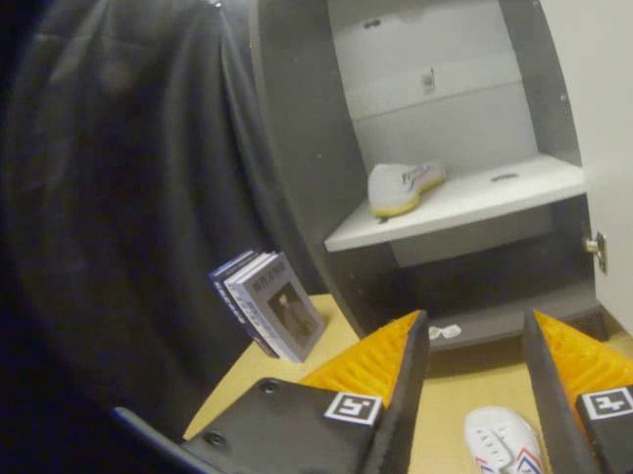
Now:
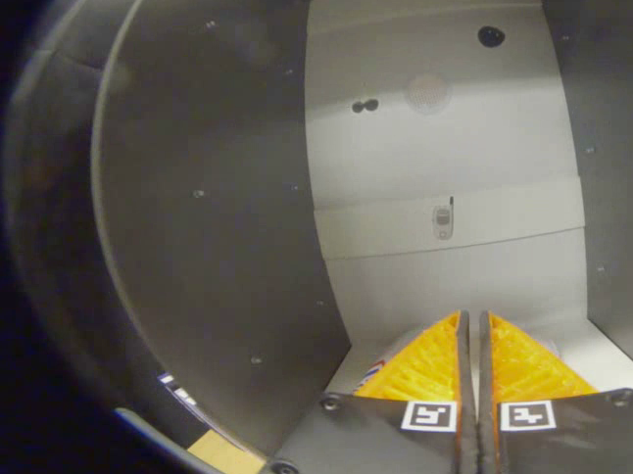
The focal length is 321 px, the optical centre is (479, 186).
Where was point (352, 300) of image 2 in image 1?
[372, 148]
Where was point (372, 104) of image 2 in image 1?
[376, 22]
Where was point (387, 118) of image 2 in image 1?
[386, 29]
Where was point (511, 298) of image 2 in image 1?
[480, 127]
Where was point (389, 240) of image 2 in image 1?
[395, 101]
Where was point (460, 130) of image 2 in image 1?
[433, 31]
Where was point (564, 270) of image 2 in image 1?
[514, 114]
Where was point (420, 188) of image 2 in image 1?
[412, 67]
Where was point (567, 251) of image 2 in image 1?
[513, 100]
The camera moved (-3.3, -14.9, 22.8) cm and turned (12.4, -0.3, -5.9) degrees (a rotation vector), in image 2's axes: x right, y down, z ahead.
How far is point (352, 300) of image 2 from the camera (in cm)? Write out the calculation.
Match in image 1: (372, 148)
Lens distortion: too large to triangulate
Depth ≈ 38.3 cm
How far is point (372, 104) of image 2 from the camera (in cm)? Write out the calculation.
Match in image 1: (376, 22)
Lens distortion: too large to triangulate
Depth ≈ 38.1 cm
